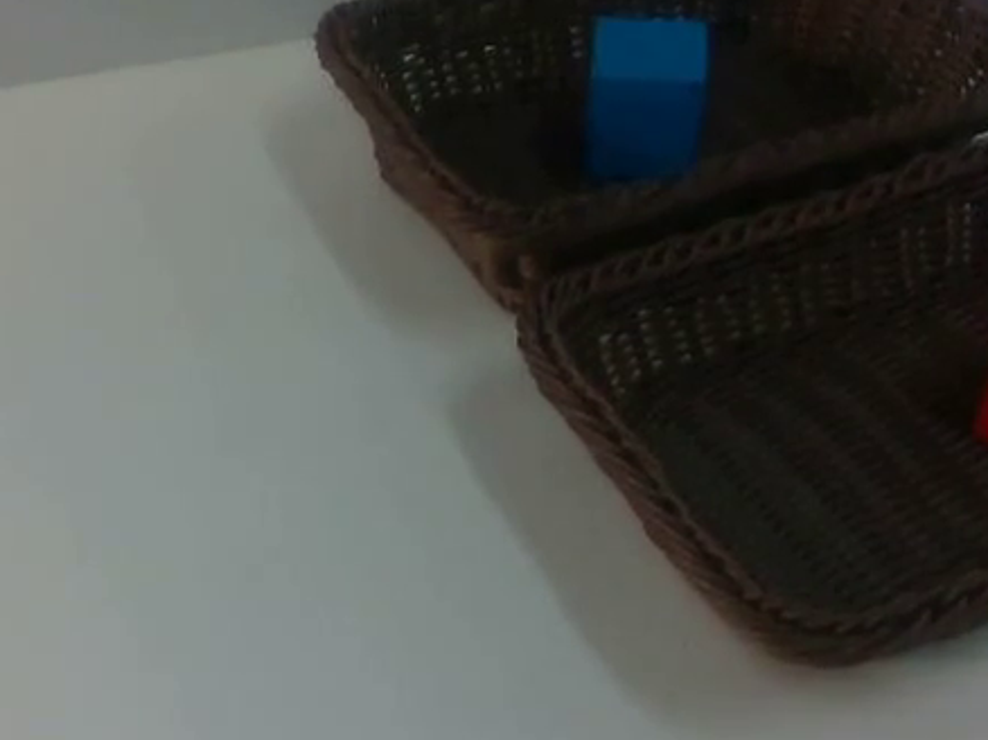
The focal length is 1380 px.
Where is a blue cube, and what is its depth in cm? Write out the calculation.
Location: (648, 64)
Edge pixels: (590, 96), (705, 105)
Apparent span = √((705 − 590)² + (105 − 96)²) = 115 px
Physical span ≈ 4.9 cm
Depth = focal length × physical span / apparent span = 1380 × 4.9 / 115 = 58.8 cm
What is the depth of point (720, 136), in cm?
65.8
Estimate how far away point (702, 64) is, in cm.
59.7
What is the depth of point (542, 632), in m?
0.490
